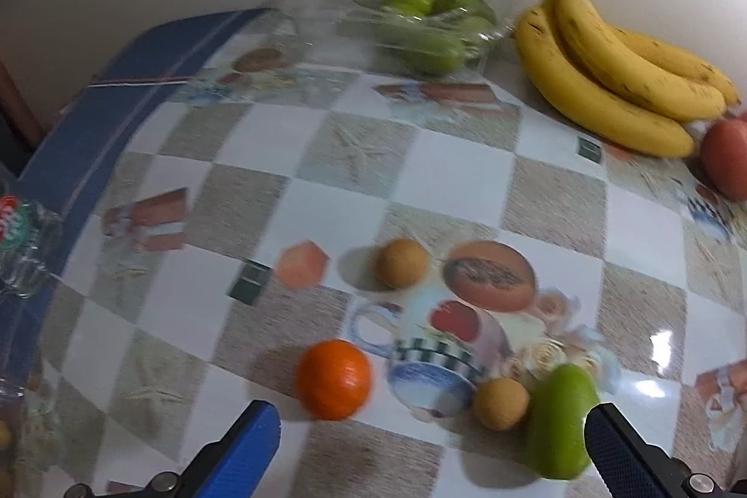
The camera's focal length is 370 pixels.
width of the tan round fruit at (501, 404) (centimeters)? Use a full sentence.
The tan round fruit at (501, 404) is approximately 2.5 centimeters in width.

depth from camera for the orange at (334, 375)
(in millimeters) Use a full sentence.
The depth of the orange at (334, 375) is 146 millimeters.

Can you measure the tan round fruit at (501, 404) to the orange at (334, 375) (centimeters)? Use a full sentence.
distance from the tan round fruit at (501, 404) to the orange at (334, 375) is roughly 7.3 centimeters

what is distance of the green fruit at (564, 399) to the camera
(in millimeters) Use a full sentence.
The z-distance from the camera to the green fruit at (564, 399) is 147 millimeters.

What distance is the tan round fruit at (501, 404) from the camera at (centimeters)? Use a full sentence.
In camera coordinates, the tan round fruit at (501, 404) has a depth of 15.6 centimeters.

